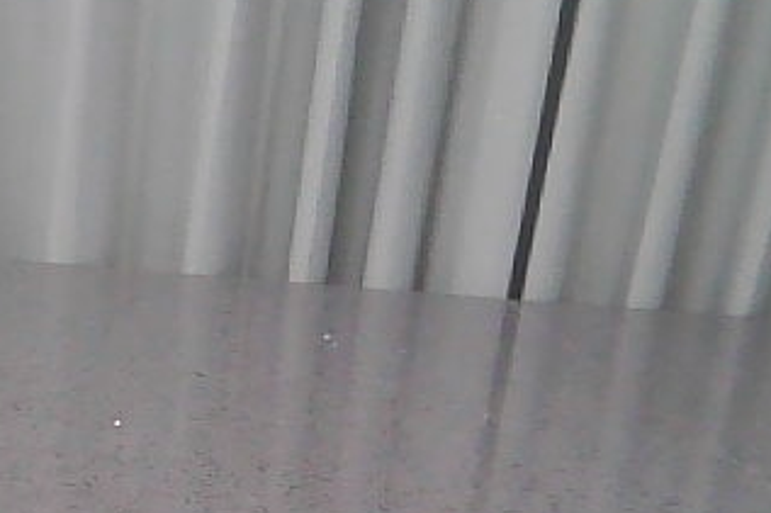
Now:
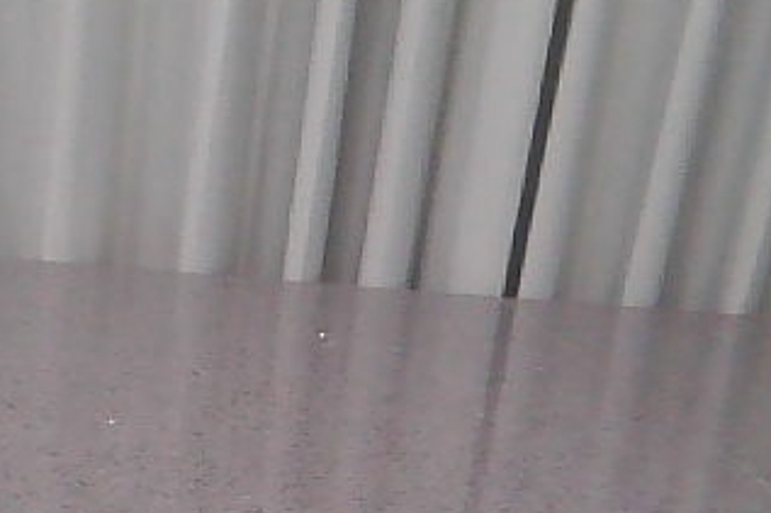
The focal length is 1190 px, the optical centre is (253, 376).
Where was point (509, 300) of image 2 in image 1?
[514, 302]
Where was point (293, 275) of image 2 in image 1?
[297, 278]
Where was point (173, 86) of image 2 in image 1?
[178, 89]
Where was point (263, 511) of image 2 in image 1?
[269, 512]
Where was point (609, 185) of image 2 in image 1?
[613, 188]
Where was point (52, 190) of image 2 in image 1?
[57, 193]
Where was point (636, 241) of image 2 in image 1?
[640, 244]
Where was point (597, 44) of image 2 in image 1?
[601, 48]
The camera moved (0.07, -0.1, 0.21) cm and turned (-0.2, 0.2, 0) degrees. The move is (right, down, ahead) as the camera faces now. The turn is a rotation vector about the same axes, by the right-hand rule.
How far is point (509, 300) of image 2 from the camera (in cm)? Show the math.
Same point in image 1: (514, 302)
Lens distortion: small
Without the rotation = (514, 302) rotated by (0.2, -0.2, 0) degrees = (510, 298)
Shift in y = 298 - 300 = -2 px, too small to triangulate
Estimated depth: about 123.2 cm
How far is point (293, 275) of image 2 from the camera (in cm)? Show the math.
Same point in image 1: (297, 278)
Lens distortion: small
Without the rotation = (297, 278) rotated by (0.2, -0.2, 0) degrees = (293, 274)
Shift in y = 274 - 275 = -1 px, too small to triangulate
Estimated depth: about 120.7 cm
